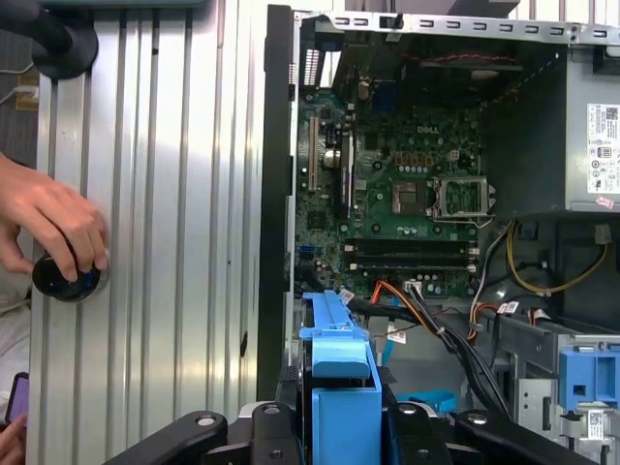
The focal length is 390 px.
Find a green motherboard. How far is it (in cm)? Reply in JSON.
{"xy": [403, 152], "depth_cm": 46.2}
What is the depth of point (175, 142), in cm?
47.1
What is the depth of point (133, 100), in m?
0.47
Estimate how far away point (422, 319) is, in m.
0.40
